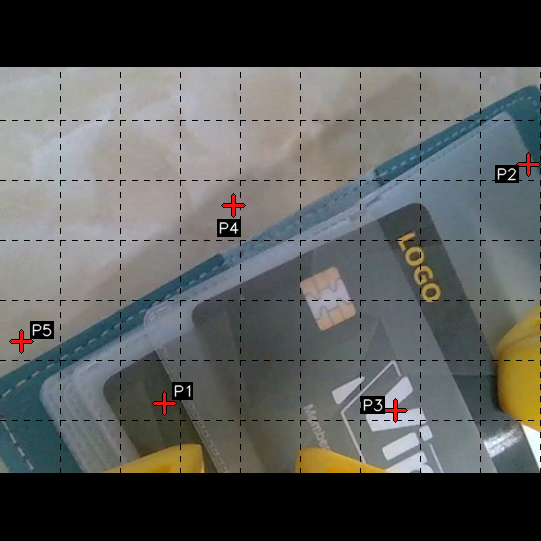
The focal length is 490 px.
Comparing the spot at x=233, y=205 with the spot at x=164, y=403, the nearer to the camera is the spot at x=164, y=403.
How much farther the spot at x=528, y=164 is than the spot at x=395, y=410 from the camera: 3.2 cm.
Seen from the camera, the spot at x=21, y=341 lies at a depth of 9.3 cm.
